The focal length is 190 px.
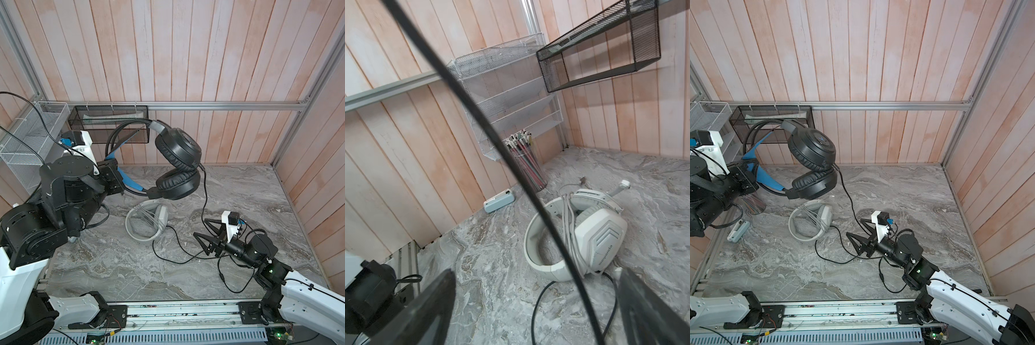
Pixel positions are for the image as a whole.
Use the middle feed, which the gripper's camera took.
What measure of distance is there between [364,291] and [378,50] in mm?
584

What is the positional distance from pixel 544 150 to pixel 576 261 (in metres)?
0.630

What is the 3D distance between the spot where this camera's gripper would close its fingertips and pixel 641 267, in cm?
31.8

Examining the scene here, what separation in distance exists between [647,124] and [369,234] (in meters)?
0.938

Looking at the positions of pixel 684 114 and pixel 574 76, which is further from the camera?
pixel 574 76

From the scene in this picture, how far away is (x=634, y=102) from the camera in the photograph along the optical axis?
577 mm

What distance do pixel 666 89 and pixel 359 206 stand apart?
94.7 cm

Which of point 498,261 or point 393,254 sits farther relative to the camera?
point 393,254

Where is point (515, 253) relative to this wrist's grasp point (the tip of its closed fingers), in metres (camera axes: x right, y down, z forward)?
(-0.011, 0.131, 0.372)

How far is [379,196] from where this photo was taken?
2.142 feet

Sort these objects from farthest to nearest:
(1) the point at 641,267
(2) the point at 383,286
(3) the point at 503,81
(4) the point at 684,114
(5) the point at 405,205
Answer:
(3) the point at 503,81, (5) the point at 405,205, (4) the point at 684,114, (2) the point at 383,286, (1) the point at 641,267

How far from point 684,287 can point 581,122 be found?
652mm

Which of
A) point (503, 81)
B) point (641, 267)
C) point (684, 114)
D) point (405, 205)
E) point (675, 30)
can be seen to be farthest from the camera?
point (503, 81)

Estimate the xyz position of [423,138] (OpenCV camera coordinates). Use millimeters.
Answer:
(-310, -107, 679)

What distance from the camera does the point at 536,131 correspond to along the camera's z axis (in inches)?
27.80

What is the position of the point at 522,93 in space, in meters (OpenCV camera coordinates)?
(0.020, -0.271, 0.704)

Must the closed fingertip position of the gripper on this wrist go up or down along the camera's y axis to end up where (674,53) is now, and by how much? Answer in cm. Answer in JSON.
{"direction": "up", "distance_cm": 32.8}

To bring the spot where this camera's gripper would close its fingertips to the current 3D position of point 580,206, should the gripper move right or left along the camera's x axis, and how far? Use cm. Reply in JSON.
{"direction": "right", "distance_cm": 11.8}

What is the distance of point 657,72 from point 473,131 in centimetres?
59.6

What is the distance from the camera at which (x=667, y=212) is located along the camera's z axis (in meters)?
0.376

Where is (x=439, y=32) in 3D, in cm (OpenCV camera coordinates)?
(-24.6, -42.6, 64.4)

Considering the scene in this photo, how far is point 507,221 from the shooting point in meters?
0.583

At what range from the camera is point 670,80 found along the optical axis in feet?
1.548

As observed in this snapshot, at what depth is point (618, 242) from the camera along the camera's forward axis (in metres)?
0.312

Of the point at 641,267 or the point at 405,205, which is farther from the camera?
the point at 405,205

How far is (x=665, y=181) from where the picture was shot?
17.67 inches

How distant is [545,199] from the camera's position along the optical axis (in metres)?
0.601
